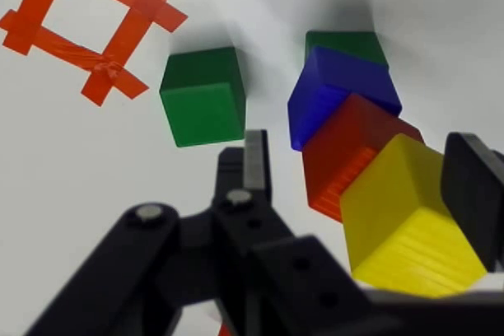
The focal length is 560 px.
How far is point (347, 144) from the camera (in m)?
0.284
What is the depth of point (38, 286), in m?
0.559
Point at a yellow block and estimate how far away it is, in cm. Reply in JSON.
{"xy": [413, 256], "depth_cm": 23.3}
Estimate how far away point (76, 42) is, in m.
0.408
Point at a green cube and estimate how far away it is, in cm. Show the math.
Location: (200, 91)
Edge pixels: (196, 51), (209, 142)
Size in the image = sqrt((209 - 196)^2 + (142 - 51)^2) = 92 px
True size: about 6.6 cm
Distance from the camera = focal length * true size / size in the image = 560 * 6.6 / 92 = 40.2 cm
